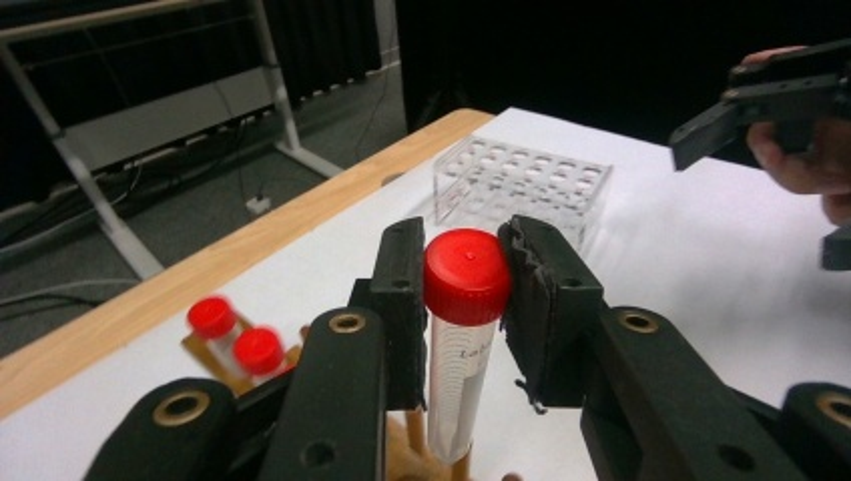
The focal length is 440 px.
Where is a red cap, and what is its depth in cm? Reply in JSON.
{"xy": [468, 275], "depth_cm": 8.3}
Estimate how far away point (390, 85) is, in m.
2.54
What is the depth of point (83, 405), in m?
0.32
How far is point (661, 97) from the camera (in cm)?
99.8
